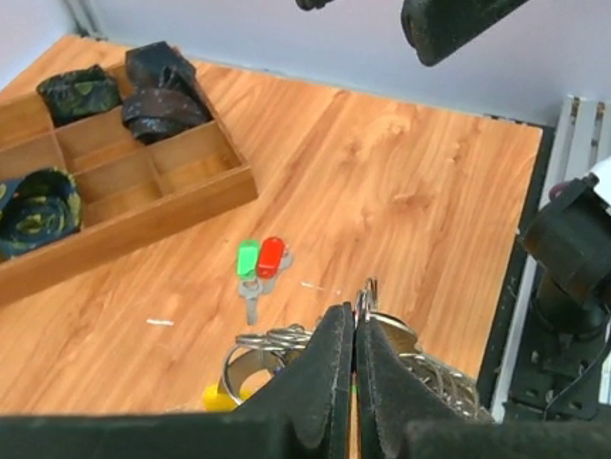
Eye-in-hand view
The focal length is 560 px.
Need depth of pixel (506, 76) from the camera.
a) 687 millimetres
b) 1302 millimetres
a
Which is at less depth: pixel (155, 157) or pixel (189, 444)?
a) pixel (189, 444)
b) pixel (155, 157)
a
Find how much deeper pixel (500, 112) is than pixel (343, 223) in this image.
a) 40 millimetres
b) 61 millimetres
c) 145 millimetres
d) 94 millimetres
c
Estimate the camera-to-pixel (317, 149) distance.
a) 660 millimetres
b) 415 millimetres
a
